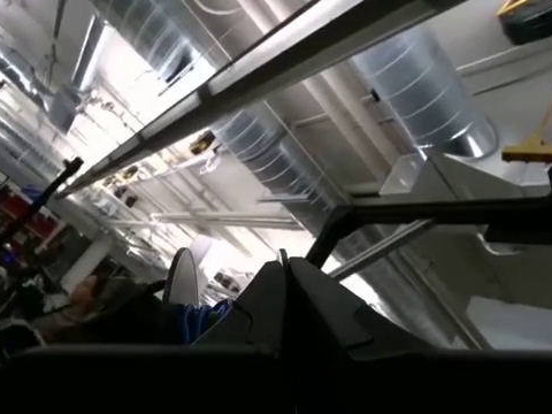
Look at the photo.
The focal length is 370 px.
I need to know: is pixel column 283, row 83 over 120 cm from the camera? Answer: Yes
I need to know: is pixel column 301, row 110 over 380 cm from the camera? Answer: No
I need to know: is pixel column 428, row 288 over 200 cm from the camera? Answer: Yes
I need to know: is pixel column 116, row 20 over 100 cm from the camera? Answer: Yes
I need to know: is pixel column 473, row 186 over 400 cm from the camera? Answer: No
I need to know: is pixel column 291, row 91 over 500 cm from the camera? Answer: No
